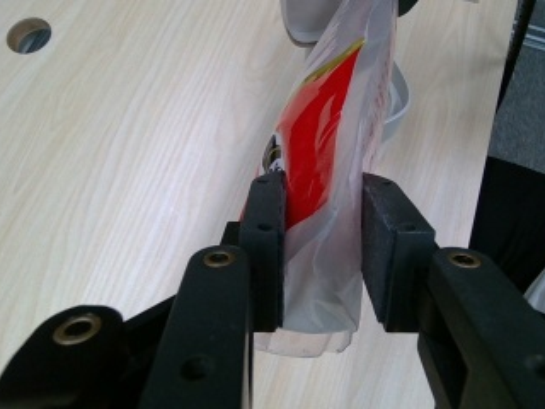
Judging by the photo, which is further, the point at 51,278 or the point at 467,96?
the point at 467,96

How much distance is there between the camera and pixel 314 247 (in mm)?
100

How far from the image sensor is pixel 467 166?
1.166 ft

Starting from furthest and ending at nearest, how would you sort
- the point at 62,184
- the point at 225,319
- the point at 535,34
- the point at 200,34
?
the point at 535,34
the point at 200,34
the point at 62,184
the point at 225,319

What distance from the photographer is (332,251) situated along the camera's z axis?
0.101 m

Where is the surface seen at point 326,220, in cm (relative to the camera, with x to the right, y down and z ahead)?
(1.5, 0.4, 10.0)

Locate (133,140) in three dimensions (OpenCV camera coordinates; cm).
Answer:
(-14.0, -6.5, 38.7)

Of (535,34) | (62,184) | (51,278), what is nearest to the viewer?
(51,278)

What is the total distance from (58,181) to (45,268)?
85mm

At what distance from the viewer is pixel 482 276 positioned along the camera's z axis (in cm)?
6.9

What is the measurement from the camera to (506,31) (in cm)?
40.0

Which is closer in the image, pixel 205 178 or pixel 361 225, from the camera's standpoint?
pixel 361 225

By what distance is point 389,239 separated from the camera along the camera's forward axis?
8.2 cm

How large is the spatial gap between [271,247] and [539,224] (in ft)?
1.438

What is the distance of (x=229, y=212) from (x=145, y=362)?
289mm

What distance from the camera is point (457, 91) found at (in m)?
0.382

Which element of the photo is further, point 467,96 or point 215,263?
point 467,96

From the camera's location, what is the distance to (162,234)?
1.164ft

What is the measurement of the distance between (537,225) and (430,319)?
0.419 metres

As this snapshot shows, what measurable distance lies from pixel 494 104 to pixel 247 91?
262mm

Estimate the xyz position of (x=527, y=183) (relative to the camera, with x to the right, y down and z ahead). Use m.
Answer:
(0.309, -0.026, 0.426)

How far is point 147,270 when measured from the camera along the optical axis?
34.5cm

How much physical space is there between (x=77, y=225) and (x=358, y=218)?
332 millimetres
